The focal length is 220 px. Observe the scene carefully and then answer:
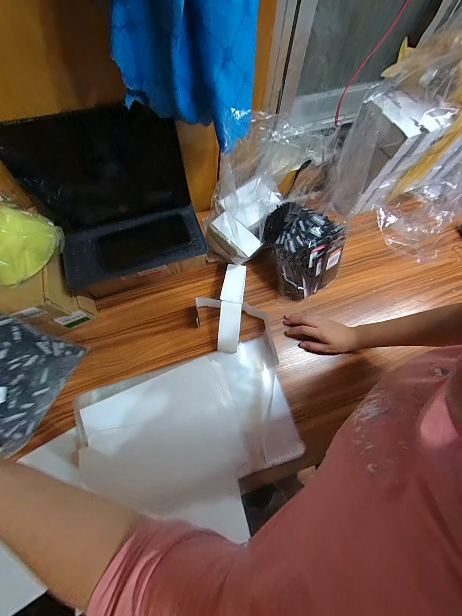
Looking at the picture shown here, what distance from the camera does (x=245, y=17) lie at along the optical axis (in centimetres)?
21.9

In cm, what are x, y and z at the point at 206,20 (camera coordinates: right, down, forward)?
(-2.3, -26.7, 20.7)

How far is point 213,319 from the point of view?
513 mm

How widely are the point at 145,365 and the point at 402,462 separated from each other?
0.434 meters

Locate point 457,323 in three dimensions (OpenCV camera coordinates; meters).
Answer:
(0.376, 0.026, 0.372)

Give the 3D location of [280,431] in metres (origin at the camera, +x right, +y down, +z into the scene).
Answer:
(0.097, 0.243, 0.438)

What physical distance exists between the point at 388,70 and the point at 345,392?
60.7 centimetres

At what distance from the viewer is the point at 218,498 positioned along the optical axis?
374 mm

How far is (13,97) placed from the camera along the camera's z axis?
0.301 metres

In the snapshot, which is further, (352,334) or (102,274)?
(352,334)

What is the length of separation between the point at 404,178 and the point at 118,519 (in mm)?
832

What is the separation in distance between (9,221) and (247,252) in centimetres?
38.0

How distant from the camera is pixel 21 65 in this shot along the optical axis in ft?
0.909

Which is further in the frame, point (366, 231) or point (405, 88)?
point (366, 231)

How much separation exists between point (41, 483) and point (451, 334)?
24.18 inches

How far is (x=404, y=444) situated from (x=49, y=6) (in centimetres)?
60.5

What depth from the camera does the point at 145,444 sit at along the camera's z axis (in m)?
0.402

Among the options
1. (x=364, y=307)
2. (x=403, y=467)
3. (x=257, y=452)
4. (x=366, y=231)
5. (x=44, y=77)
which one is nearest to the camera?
(x=403, y=467)

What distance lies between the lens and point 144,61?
0.234 metres

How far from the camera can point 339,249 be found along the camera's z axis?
44.5 cm

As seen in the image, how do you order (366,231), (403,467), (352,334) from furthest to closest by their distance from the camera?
(366,231) → (352,334) → (403,467)

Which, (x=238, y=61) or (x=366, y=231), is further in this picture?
(x=366, y=231)

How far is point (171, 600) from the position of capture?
0.578 feet
